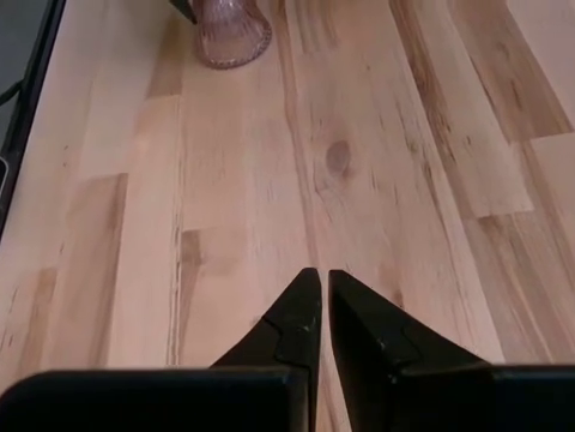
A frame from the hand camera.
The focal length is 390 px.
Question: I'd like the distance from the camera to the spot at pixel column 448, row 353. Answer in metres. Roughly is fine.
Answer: Estimated at 0.06 metres.

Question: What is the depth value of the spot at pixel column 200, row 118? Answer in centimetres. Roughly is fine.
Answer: Estimated at 31 centimetres.

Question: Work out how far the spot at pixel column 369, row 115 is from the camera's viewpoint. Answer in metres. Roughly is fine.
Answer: Depth: 0.28 metres.

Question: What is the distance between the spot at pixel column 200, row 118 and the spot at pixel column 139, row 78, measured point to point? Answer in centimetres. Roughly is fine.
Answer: Close to 8 centimetres.

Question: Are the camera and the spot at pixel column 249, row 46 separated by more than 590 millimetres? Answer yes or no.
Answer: no

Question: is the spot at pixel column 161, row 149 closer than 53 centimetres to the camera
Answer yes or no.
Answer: yes

